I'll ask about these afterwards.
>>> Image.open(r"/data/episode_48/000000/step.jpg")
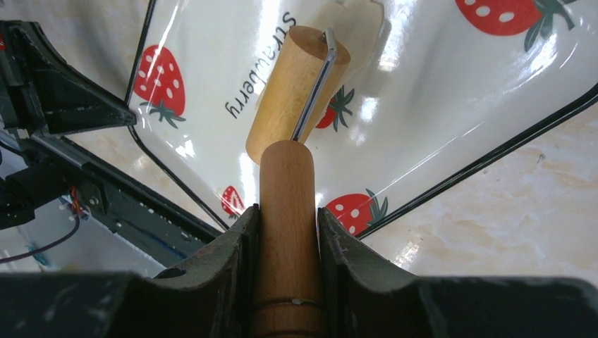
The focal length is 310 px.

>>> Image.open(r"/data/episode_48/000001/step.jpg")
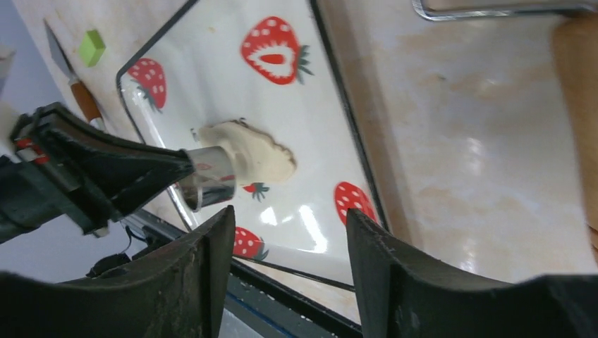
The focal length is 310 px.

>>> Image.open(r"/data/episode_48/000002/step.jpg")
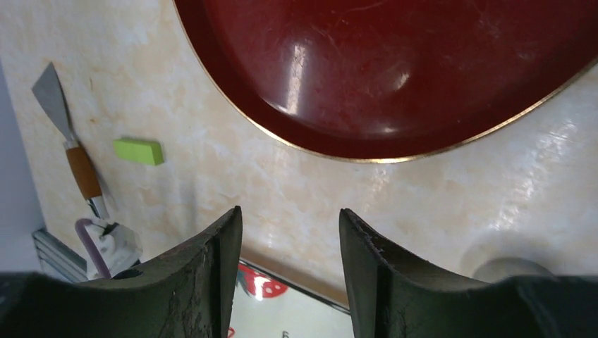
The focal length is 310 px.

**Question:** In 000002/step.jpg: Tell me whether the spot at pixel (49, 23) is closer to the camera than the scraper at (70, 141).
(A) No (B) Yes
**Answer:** (B)

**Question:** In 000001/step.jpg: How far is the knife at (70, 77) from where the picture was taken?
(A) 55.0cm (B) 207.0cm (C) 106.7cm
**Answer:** (A)

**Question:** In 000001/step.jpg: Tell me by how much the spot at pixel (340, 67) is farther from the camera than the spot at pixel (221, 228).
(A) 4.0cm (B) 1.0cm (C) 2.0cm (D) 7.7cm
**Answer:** (D)

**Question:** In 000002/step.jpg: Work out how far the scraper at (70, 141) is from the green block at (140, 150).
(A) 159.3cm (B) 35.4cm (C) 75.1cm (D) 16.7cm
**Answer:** (D)

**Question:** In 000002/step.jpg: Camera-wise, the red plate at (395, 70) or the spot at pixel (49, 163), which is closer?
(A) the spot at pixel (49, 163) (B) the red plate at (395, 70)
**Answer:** (B)

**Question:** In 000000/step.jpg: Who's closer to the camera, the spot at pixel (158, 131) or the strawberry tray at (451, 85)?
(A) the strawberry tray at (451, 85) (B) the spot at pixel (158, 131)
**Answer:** (A)

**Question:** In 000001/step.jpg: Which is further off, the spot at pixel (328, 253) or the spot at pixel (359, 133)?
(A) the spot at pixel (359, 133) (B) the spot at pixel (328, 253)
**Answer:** (B)

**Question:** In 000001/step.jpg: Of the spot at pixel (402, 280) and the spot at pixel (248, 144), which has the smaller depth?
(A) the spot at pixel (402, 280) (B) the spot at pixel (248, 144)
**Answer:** (A)

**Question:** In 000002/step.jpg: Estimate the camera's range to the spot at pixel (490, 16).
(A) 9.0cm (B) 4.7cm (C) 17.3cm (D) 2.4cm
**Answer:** (C)

